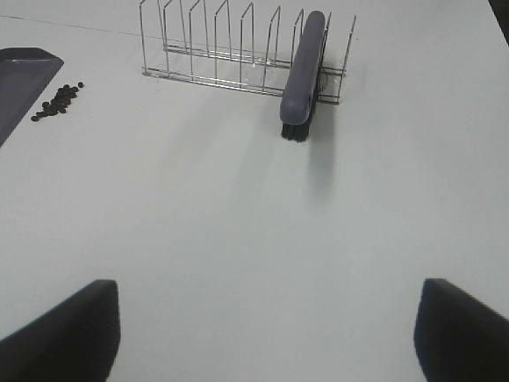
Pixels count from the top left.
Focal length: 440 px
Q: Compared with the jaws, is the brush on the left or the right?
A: Right.
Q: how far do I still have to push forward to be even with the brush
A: 40 centimetres.
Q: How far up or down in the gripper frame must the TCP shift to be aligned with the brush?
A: Up 2 centimetres.
